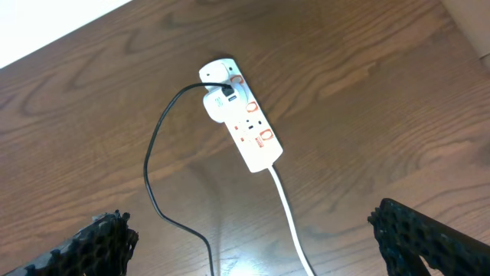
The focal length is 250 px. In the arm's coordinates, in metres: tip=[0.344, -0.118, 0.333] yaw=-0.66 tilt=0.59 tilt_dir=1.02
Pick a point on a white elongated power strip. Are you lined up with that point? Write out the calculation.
White elongated power strip: at (232, 106)
Spot straight below the gripper: (259, 188)
Gap right in the picture ≈ -0.039 m
Gap up in the picture ≈ 0.129 m
Picture right, in the arm's axes = (cos(yaw), sin(yaw)) = (cos(-0.66), sin(-0.66)) = (0.790, -0.613)
Picture up, in the arm's axes = (-sin(yaw), cos(yaw)) = (0.613, 0.790)
Move = gap right × picture right + gap up × picture up = -0.039 × (0.790, -0.613) + 0.129 × (0.613, 0.790) = (0.048, 0.126) m
Goal = tip + move = (0.344, -0.118) + (0.048, 0.126) = (0.392, 0.008) m
Distance to move = √(0.048² + 0.126²) = 0.135 m
Lined up (within 0.02 m)? 0.135 ≥ 0.02, so no
